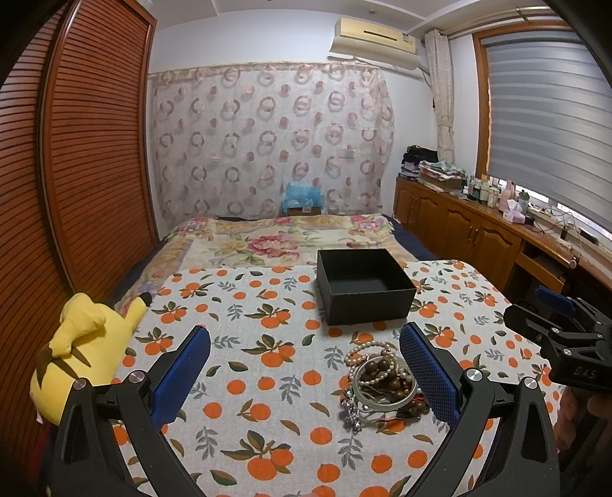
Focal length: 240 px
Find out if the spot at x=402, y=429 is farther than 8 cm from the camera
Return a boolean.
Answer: true
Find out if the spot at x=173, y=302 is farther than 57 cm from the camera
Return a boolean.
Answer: false
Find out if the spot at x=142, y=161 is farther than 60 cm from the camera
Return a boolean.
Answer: true
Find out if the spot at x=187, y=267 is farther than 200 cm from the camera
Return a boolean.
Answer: false
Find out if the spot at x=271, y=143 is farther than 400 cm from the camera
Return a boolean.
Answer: false
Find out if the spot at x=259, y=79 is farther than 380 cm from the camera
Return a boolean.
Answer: false
